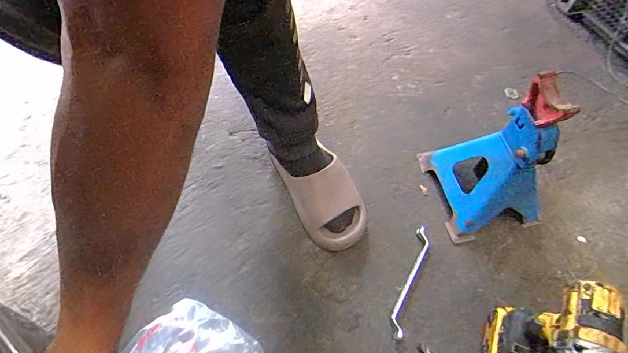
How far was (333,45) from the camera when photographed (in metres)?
0.95

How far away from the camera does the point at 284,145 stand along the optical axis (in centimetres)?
64.1

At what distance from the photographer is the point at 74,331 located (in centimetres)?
26.1

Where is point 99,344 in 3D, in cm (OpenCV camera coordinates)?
(-15.0, 11.8, 26.0)

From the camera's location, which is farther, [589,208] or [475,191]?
[589,208]

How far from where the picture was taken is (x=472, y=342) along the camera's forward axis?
0.66 metres

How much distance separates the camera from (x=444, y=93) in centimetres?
87.4

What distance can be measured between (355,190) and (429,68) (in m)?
0.40

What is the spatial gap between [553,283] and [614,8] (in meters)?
0.68

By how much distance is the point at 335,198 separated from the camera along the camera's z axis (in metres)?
0.69

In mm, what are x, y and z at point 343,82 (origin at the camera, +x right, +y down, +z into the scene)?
(67, -218, 889)

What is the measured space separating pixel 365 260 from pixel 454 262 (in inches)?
6.87

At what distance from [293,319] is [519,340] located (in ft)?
1.19

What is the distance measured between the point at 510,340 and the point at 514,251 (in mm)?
198

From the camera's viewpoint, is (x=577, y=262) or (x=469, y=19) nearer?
(x=577, y=262)

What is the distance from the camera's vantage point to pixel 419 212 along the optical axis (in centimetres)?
75.7

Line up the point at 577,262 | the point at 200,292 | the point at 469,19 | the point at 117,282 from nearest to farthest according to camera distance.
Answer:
the point at 117,282 < the point at 200,292 < the point at 577,262 < the point at 469,19

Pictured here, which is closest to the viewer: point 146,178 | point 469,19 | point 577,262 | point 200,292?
point 146,178

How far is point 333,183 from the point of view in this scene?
0.70 meters

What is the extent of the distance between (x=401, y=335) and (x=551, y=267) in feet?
1.09

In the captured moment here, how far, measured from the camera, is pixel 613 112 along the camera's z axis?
1.03 m

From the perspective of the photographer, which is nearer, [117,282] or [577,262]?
[117,282]

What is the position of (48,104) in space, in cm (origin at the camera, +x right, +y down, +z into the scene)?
(-55.7, -15.2, 78.5)
